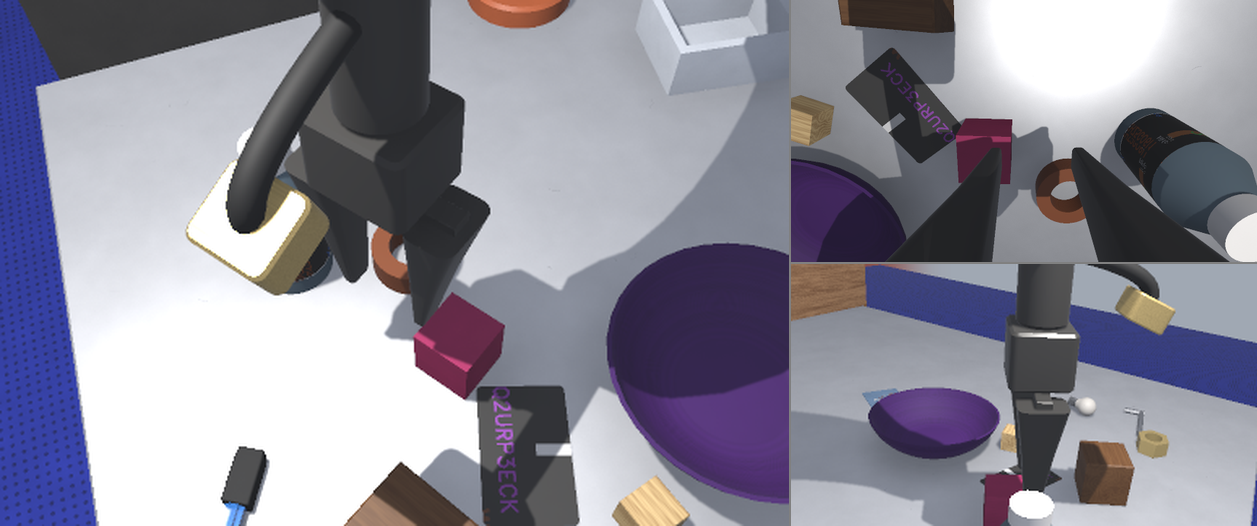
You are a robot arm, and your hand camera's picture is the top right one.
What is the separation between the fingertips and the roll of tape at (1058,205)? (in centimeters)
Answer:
9.9 cm
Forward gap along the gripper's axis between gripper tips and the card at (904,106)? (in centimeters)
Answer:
6.8 cm
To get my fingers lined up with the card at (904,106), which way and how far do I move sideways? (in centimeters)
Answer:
Left 10.5 cm
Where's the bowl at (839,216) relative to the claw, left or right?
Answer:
Left
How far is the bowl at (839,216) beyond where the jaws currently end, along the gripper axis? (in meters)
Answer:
0.061 m
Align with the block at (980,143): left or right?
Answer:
Left
